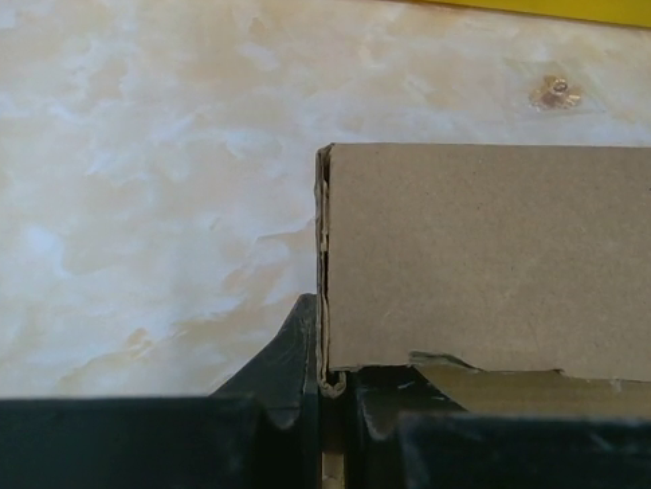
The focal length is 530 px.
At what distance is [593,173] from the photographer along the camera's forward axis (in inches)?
4.09

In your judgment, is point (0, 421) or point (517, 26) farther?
point (517, 26)

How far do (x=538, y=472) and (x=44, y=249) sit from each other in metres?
0.198

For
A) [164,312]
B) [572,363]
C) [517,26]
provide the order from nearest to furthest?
[572,363] → [164,312] → [517,26]

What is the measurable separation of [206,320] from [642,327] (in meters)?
0.135

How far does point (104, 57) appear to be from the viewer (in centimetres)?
24.9

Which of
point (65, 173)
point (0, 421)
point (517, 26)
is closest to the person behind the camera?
point (0, 421)

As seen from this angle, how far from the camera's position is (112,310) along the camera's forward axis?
0.181 m

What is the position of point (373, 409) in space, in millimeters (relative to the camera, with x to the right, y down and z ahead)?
(7, 22, 71)

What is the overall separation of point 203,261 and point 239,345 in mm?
36

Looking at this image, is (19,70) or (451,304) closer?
(451,304)

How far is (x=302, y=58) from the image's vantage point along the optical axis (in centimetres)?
26.1

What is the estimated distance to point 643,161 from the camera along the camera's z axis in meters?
0.105

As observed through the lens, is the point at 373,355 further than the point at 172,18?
No

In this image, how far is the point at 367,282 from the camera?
0.308ft

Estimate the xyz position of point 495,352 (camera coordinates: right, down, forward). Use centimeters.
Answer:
(2.9, 1.8, 8.8)

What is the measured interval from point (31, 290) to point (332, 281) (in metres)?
0.137

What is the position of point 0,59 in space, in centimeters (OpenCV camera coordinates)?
(-15.1, -8.6, 24.2)

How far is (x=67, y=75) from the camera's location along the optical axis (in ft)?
0.788

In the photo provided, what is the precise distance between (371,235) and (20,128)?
0.625ft

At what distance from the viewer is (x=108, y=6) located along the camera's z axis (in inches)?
10.60

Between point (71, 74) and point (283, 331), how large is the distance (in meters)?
0.193

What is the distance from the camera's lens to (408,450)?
0.034m
